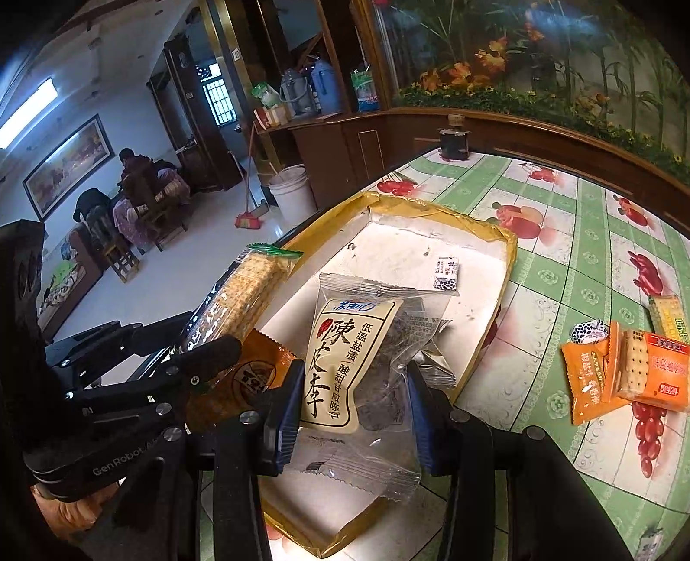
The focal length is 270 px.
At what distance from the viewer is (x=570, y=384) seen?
12.6 cm

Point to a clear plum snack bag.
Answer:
[358,359]

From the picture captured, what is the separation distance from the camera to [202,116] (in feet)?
8.593

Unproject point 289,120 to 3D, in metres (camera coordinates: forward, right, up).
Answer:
(1.486, -0.361, 1.046)

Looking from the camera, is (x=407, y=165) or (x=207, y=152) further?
(x=207, y=152)

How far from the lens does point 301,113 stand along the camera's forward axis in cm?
138.0

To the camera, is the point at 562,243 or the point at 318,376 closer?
the point at 318,376

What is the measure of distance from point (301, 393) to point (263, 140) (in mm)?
2136

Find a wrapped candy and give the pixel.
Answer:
(590, 333)

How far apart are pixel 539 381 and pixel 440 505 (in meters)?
0.113

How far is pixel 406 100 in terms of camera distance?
109.5cm

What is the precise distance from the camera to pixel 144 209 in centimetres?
223.1

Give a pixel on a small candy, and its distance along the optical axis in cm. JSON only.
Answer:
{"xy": [447, 272], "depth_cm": 22.2}

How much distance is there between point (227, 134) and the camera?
345.6 cm

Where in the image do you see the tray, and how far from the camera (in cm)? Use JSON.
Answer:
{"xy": [510, 259], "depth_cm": 19.1}

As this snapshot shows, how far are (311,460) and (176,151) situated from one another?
504.5 cm

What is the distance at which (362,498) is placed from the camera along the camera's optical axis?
12.5 centimetres

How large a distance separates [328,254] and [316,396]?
0.214 meters

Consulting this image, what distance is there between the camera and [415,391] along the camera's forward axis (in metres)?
0.091

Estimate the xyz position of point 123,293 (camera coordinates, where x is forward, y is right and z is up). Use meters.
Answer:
(2.129, -2.387, -0.085)

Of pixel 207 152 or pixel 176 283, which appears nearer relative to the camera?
pixel 176 283
